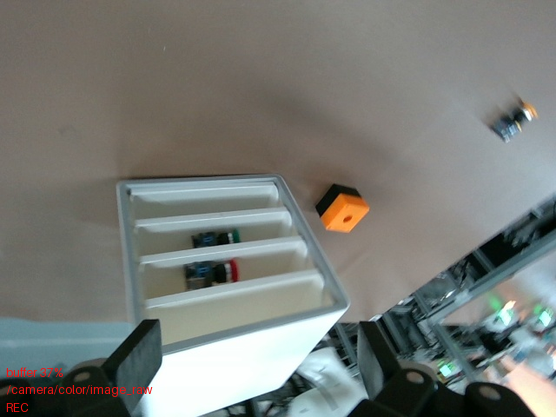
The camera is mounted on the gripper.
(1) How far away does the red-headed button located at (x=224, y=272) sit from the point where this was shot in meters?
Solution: 0.509m
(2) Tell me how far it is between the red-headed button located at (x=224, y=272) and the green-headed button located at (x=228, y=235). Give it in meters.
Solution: 0.078m
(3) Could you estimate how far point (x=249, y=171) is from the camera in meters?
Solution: 0.619m
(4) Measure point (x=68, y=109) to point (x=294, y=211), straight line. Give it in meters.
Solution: 0.364m
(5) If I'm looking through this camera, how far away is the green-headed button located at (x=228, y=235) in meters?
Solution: 0.568m
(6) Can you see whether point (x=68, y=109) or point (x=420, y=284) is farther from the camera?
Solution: Point (x=420, y=284)
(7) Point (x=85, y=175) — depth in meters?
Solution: 0.511m
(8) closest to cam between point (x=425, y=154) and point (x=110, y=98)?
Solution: Point (x=110, y=98)
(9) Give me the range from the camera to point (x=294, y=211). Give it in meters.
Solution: 0.592m
